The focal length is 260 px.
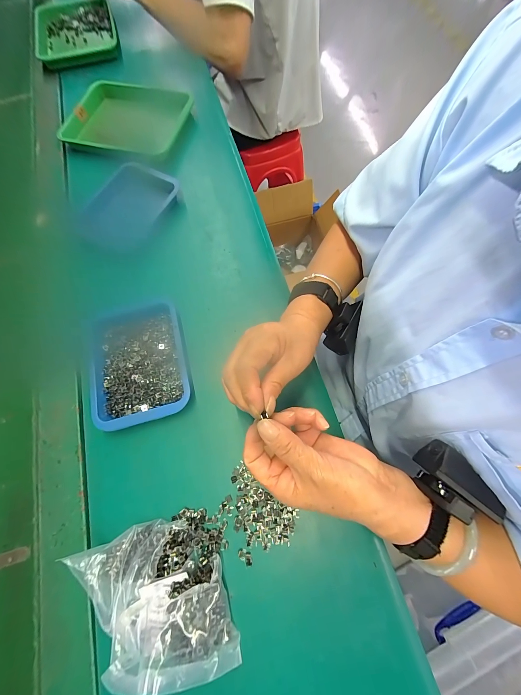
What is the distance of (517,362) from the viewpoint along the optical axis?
0.544 feet

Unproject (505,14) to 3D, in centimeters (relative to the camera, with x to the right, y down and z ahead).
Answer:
(16.3, -22.0, 17.7)

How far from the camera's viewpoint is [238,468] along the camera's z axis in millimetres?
293

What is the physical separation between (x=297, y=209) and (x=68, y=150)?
2.647ft

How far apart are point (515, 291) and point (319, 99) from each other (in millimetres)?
1005

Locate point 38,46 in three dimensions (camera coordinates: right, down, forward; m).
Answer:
(-0.463, -0.626, 0.555)

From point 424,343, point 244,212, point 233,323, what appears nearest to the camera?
point 424,343

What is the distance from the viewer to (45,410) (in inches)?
12.75

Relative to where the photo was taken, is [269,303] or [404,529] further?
[269,303]

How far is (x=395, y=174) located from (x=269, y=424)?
255mm

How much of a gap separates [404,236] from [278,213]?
94.3 cm

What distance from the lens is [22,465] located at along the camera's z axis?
1.034 feet

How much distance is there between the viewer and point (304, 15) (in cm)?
64.6

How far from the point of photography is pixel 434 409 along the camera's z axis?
21.2 centimetres

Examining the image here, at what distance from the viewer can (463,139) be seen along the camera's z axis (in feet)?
0.625

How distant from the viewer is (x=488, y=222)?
0.566 feet

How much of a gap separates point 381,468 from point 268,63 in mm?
1036

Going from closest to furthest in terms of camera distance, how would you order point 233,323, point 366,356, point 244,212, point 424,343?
point 424,343, point 366,356, point 233,323, point 244,212

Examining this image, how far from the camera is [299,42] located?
680mm

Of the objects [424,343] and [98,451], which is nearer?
[424,343]

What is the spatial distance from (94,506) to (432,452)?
1.163ft

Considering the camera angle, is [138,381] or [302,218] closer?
[138,381]

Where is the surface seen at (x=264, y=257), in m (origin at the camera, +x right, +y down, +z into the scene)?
(0.006, -0.132, 0.389)
